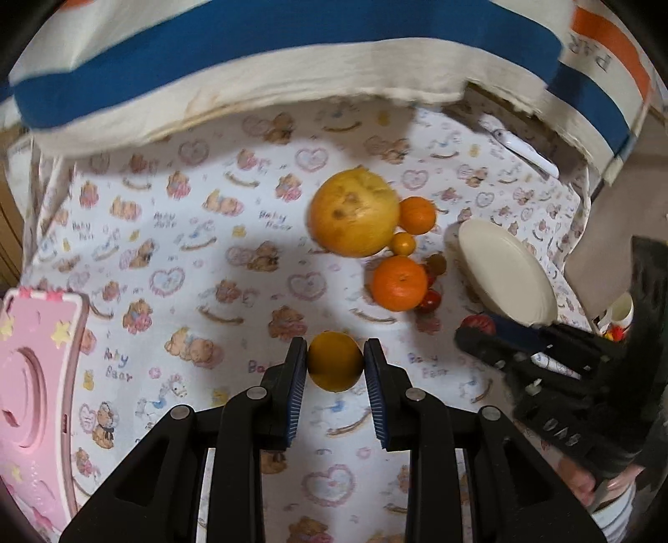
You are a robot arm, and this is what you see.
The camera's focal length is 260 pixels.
The depth of point (493, 234) is 34.1 centimetres.
The depth of point (534, 259) is 32.6 centimetres.
The distance from the camera to point (532, 194) minus the distance to point (250, 162) comes out to 7.4 centimetres.
Comparing how far point (506, 170) and point (524, 354) are from the camera, the farther is point (506, 170).
Measured in 3D, the distance from point (506, 170) to point (534, 259) is 15.3 centimetres.
